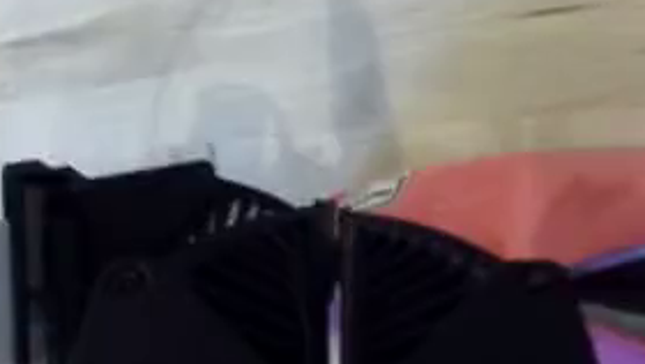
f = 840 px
depth from camera for the spot at (44, 134) 60.6 centimetres.
Which object lies further away from the lens, the spot at (586, 208) or the spot at (643, 56)? The spot at (643, 56).
Which object has the greater depth, the spot at (302, 107) or the spot at (505, 47)? The spot at (302, 107).
how far away is the spot at (8, 190) from the camera in this shot 31.9 centimetres.
Please give distance of the spot at (17, 286) from the spot at (643, 56). 25.5 centimetres.
Less than 60 centimetres from the camera: is that where the spot at (17, 286) is? Write 1 for yes and 0 for no. 1
